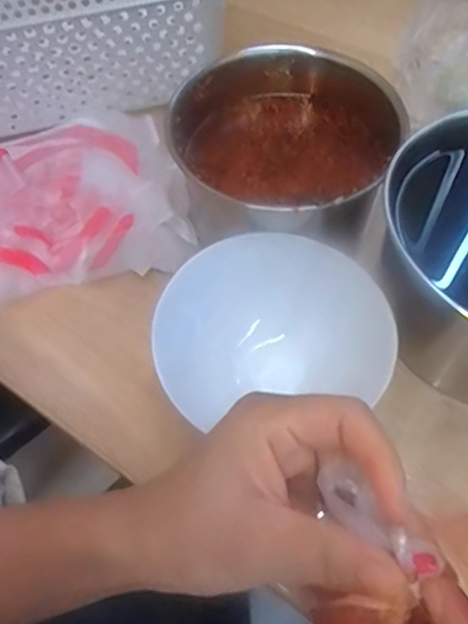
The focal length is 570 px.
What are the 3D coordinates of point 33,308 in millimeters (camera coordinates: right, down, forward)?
(-147, -3, 418)

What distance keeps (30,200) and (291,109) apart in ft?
0.734

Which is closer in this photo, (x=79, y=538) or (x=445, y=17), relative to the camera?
(x=79, y=538)

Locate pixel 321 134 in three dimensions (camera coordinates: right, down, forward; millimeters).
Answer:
(66, -134, 419)

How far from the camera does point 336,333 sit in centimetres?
37.3

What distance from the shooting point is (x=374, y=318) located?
374mm

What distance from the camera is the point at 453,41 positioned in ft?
1.802

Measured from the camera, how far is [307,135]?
0.419 m

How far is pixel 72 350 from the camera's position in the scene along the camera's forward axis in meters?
0.411

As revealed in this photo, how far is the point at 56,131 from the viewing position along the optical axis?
0.498 meters

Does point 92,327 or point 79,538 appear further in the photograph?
point 92,327

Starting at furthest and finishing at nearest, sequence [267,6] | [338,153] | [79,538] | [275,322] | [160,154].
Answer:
[267,6] > [160,154] > [338,153] > [275,322] > [79,538]

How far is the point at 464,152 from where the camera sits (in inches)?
14.15

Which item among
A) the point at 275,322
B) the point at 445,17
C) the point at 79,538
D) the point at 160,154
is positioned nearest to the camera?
the point at 79,538

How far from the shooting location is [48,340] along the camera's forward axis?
0.412m

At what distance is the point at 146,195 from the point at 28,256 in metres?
0.101

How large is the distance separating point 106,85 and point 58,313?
0.219 m

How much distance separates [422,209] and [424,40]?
27.0 cm

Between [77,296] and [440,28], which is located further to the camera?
[440,28]

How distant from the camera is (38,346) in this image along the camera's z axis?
0.410 m

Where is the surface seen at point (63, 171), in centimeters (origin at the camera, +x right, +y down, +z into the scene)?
(-14.4, -11.9, 46.9)

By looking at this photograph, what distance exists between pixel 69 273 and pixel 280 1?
1.400ft

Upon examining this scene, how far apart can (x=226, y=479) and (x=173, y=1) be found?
36.7 cm
